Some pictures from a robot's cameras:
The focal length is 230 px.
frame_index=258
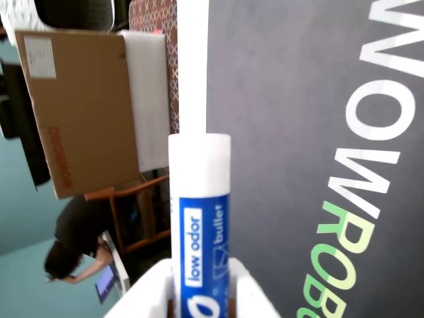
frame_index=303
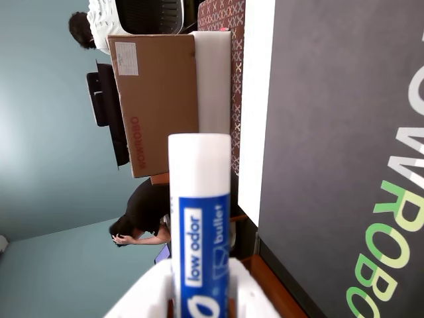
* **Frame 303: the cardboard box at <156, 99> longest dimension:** 14.6 in
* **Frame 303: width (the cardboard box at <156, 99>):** 7.9 in
